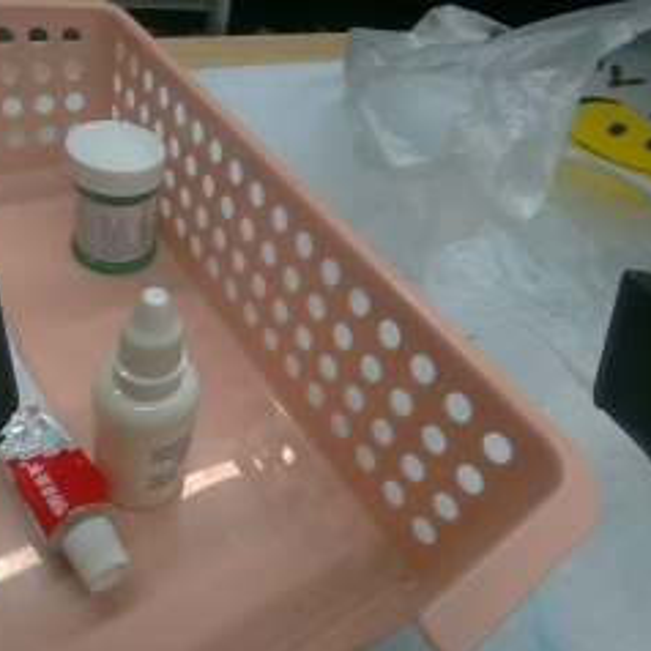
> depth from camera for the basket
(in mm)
Roughly 203 millimetres from the viewpoint.
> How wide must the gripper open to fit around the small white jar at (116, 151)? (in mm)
About 31 millimetres, judging by the image.
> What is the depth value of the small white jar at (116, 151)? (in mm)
Depth: 240 millimetres.
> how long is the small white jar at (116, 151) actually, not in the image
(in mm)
Roughly 64 millimetres at its longest.
